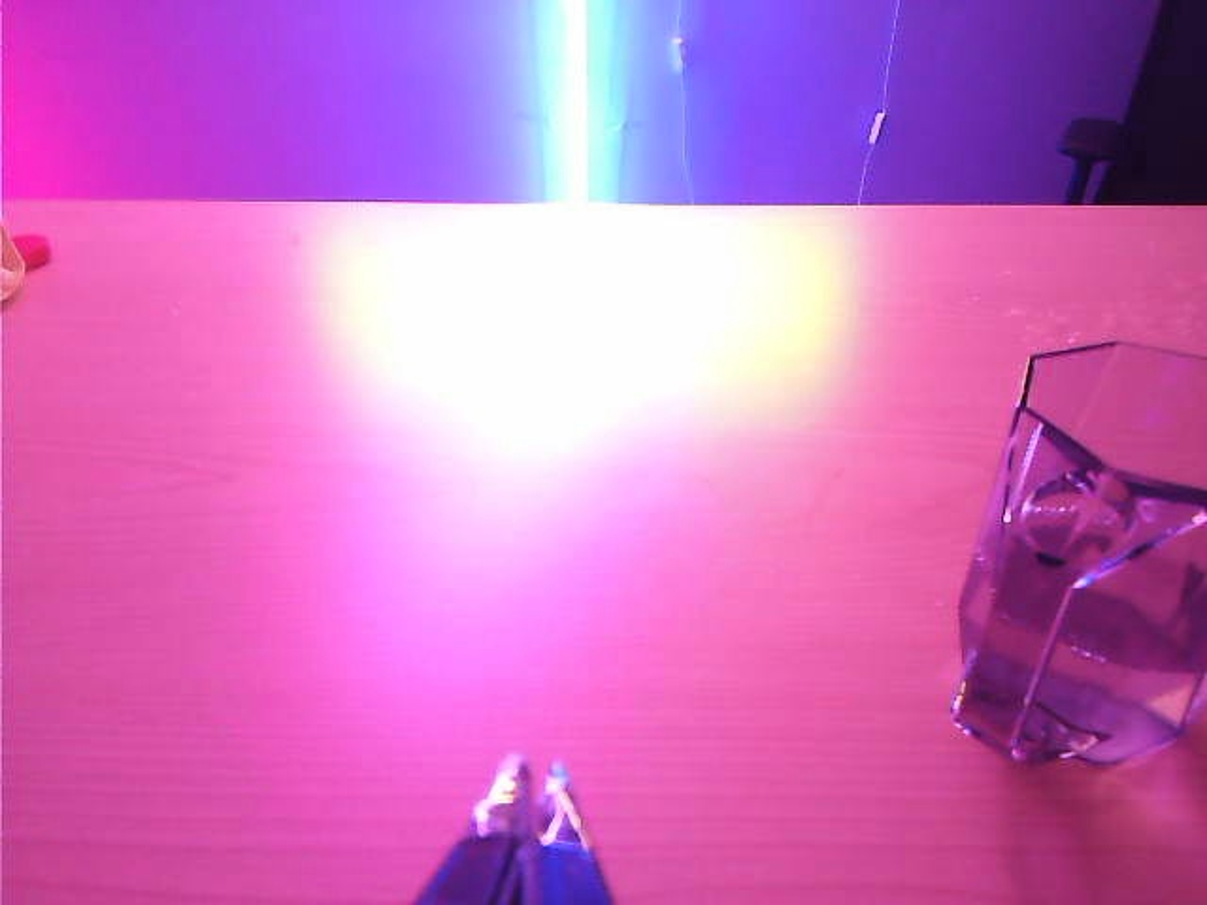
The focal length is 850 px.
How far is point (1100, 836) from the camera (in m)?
0.235
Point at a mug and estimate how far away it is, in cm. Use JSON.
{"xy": [1092, 555], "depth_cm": 19.1}
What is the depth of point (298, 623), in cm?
30.1
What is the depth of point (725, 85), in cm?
162.2
